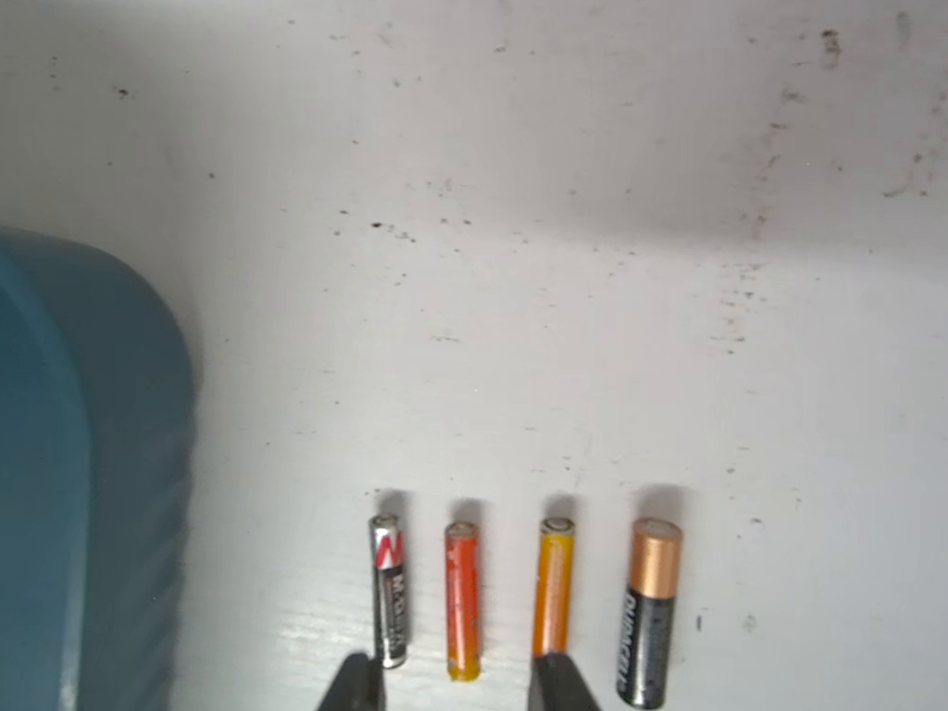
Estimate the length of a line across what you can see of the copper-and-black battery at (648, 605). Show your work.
True size ≈ 5.0 cm
Opposite edges: (637, 707), (659, 520)
Size in the image = √((659 - 637)² + (707 - 520)²) = 188 px
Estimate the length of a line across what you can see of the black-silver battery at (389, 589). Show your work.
True size ≈ 4.4 cm
Opposite edges: (386, 513), (393, 666)
Size in the image = √((393 - 386)² + (666 - 513)²) = 153 px
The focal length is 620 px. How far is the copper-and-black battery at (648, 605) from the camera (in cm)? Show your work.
Depth = focal length × true size / size in the image = 620 × 5.0 / 188 = 16.5 cm
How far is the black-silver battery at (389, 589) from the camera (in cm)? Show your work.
Depth = focal length × true size / size in the image = 620 × 4.4 / 153 = 17.8 cm
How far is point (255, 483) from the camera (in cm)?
19.4
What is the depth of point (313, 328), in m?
0.187
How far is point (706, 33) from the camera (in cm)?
16.6
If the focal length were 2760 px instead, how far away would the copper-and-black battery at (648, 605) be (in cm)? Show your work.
Depth = focal length × true size / size in the image = 2760 × 5.0 / 188 = 73.4 cm
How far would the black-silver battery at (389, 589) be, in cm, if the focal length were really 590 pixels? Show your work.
Depth = focal length × true size / size in the image = 590 × 4.4 / 153 = 17.0 cm
